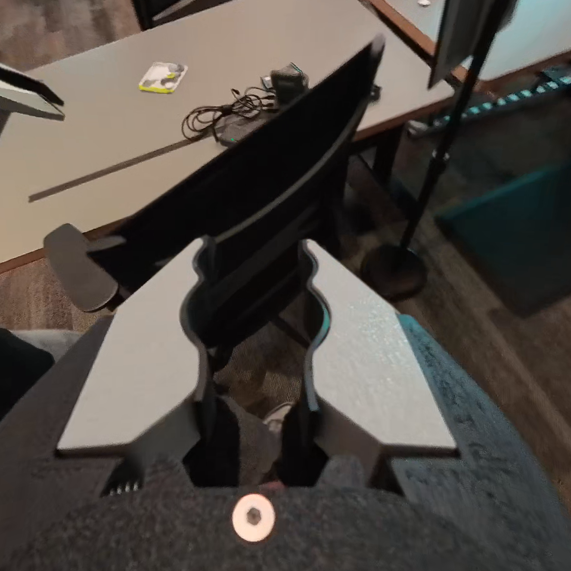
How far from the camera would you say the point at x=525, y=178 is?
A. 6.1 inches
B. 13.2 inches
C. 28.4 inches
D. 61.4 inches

D.

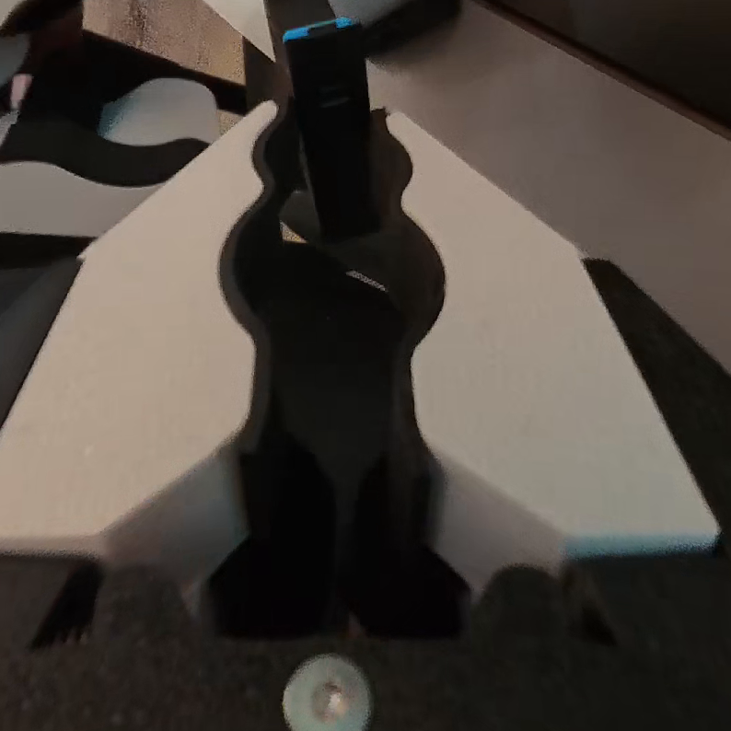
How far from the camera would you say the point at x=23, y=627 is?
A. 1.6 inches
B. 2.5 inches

B.

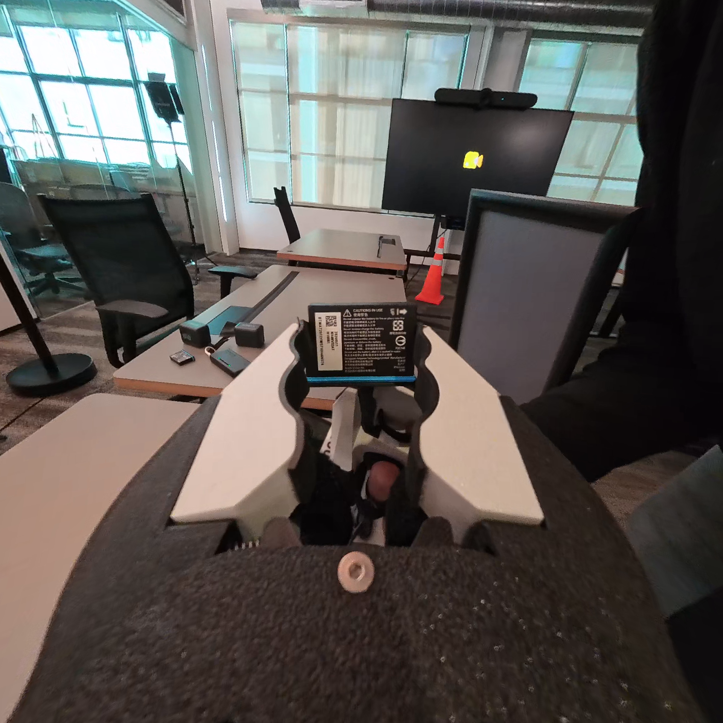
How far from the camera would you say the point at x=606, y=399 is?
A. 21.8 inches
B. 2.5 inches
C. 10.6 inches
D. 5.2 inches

C.

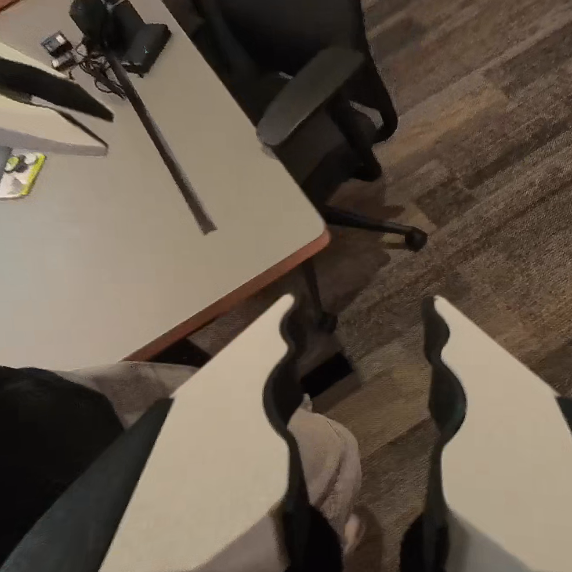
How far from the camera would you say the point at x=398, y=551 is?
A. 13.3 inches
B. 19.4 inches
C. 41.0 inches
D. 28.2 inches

C.

